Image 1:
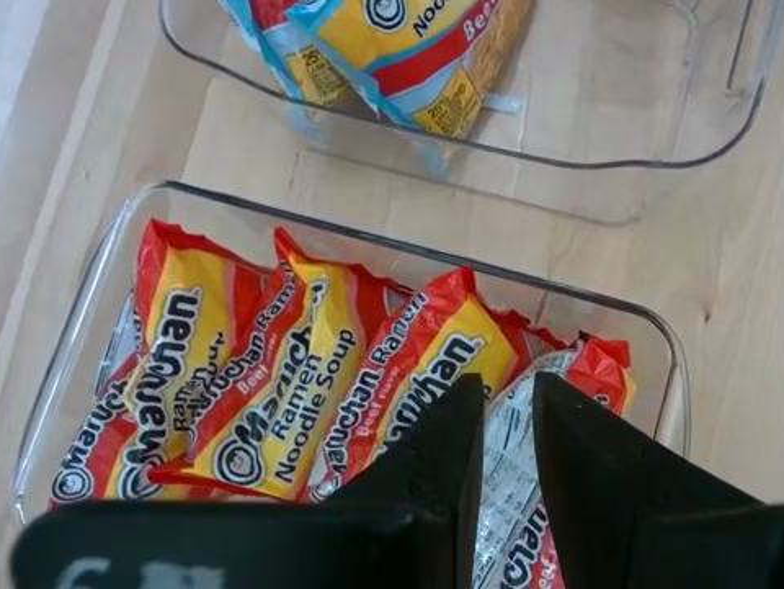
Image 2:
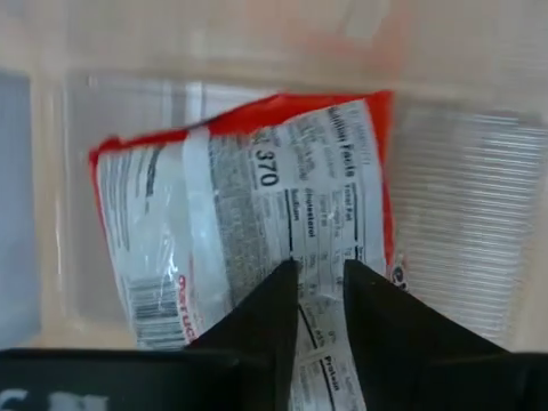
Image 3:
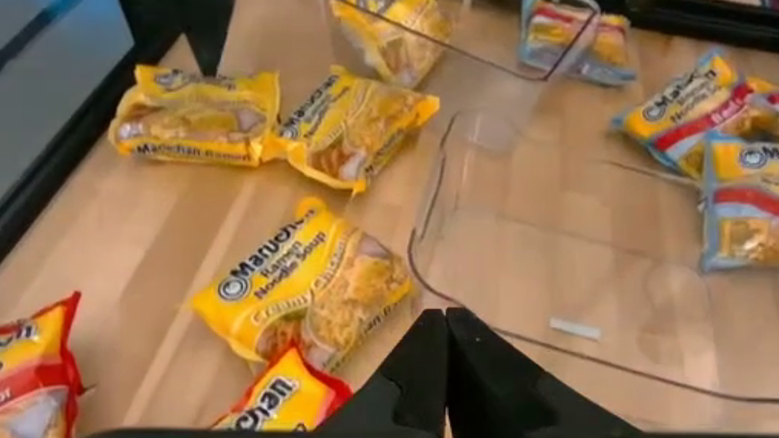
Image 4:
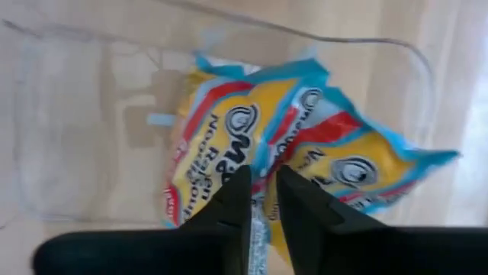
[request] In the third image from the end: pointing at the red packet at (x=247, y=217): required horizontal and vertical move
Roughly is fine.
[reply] 0.02 m to the left, 0.01 m up
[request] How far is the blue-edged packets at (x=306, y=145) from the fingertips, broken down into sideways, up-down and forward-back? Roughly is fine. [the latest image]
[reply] 0.03 m to the right, 0.00 m up, 0.04 m forward
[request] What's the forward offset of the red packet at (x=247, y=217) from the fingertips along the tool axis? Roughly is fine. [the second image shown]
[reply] 0.01 m
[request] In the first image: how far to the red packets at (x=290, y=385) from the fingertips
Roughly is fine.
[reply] 0.14 m
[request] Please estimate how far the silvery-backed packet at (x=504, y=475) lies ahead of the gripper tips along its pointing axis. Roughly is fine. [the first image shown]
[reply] 0.07 m
